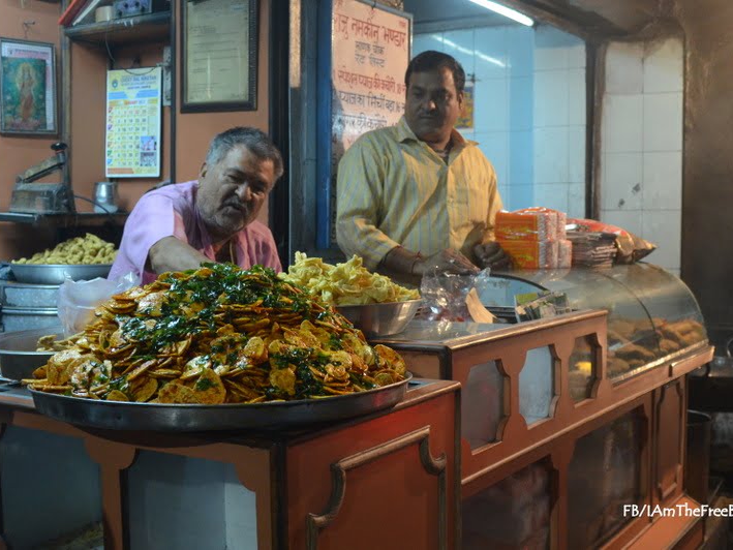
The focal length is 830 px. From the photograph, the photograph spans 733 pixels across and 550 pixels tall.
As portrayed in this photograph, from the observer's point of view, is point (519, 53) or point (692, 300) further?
point (519, 53)

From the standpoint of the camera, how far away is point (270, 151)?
253 cm

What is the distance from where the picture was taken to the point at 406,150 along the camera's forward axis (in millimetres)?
3480

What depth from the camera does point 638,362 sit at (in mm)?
3098

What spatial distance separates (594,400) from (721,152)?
344 cm

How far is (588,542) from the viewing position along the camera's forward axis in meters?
2.76

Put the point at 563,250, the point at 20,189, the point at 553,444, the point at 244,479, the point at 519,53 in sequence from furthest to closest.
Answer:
the point at 519,53 > the point at 20,189 > the point at 563,250 > the point at 553,444 > the point at 244,479

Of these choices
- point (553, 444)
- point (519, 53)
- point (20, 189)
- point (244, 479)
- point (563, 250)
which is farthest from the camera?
point (519, 53)

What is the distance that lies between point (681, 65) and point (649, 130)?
1.52 ft

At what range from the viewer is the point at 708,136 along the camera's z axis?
550cm

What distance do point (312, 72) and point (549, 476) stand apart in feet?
7.24

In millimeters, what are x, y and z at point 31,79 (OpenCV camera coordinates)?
(-2077, -1215, 5172)

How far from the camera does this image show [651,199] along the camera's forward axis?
5.70m

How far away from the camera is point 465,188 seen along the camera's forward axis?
11.8ft

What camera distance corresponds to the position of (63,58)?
17.3ft

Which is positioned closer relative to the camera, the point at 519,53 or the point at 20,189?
the point at 20,189

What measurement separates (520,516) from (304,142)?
6.96 feet

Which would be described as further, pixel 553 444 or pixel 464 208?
pixel 464 208

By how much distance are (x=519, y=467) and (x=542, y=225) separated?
4.68ft

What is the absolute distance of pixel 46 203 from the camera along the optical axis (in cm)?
487

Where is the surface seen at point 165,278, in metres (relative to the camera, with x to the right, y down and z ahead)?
(-0.38, 0.01, 1.58)

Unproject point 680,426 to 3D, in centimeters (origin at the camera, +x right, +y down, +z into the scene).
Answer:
(133, 64, 350)

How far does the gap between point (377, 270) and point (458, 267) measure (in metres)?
0.48
